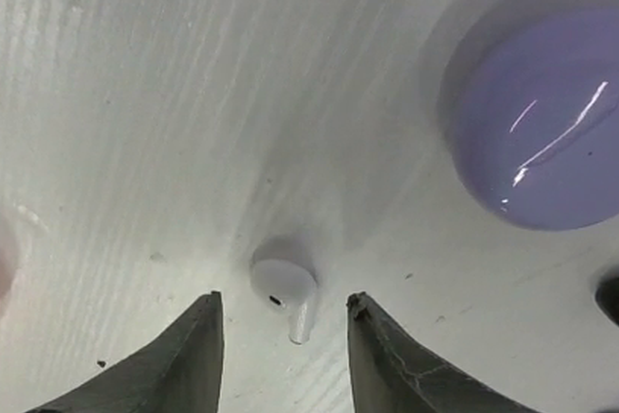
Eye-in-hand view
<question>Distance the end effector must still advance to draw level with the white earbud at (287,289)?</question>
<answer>approx. 1.2 cm</answer>
